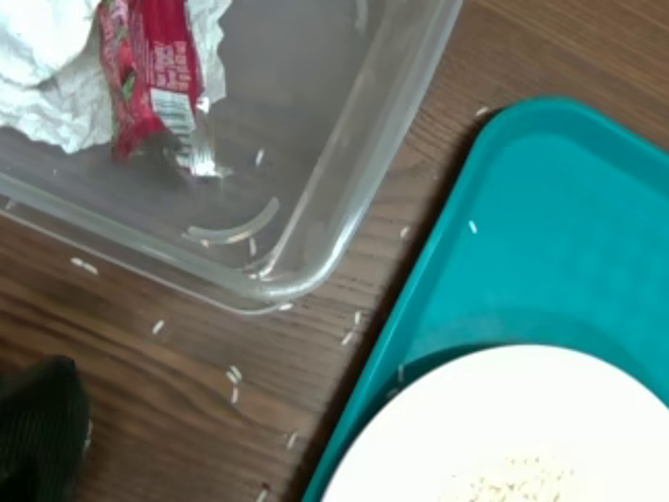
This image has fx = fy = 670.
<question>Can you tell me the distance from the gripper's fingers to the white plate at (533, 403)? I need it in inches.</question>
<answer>8.4</answer>
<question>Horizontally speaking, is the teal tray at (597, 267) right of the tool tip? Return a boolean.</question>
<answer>True</answer>
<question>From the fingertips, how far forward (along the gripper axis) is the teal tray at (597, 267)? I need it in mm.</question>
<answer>199</answer>
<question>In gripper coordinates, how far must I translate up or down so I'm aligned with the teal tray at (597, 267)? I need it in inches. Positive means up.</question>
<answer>-4.7</answer>
